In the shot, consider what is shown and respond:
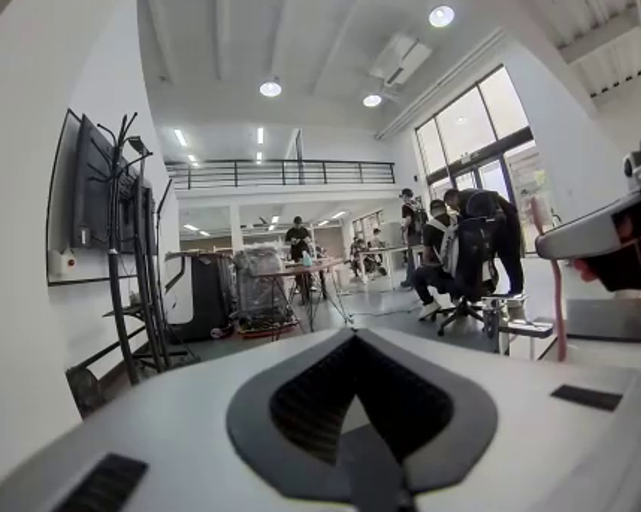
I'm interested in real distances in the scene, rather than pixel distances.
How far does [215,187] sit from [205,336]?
3.518 m

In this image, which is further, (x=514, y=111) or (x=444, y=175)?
(x=444, y=175)

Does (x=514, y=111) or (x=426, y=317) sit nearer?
(x=426, y=317)

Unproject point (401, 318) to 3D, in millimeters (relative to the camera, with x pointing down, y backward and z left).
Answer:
(710, -2384, -871)

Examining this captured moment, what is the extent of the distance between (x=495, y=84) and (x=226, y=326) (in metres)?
5.868

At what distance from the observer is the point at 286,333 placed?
2399 mm

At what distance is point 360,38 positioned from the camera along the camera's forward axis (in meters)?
2.855

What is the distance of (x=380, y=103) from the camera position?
4.771 m

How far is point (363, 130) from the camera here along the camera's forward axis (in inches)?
212.89

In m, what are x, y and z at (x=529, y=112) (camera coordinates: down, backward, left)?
(-2.202, -2.257, -3.359)

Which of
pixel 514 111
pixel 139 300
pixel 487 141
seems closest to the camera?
pixel 139 300

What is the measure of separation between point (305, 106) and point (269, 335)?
15.995 feet

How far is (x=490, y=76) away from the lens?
8.973 ft

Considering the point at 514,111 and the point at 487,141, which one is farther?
the point at 487,141

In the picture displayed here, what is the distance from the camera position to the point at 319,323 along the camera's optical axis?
2638 mm

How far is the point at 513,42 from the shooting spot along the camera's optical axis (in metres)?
1.913

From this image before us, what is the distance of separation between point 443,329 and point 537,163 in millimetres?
3469

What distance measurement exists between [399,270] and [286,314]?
9.579 feet

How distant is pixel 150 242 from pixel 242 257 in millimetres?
1019

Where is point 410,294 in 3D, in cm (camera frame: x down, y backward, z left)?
(62.7, -332.9, -136.5)

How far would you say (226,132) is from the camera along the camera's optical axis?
4.623m

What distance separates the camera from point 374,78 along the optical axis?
3927mm

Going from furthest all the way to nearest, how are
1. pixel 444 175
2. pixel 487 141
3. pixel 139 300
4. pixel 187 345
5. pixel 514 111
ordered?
pixel 444 175, pixel 487 141, pixel 514 111, pixel 187 345, pixel 139 300
